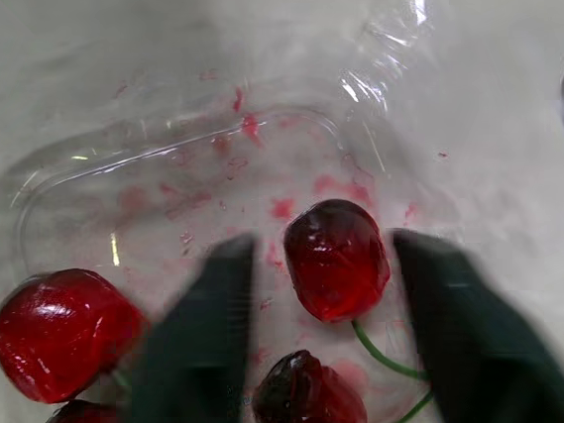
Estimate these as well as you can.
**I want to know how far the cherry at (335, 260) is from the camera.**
3.6 inches

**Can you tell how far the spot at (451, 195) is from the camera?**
4.7 inches

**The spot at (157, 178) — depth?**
4.7 inches

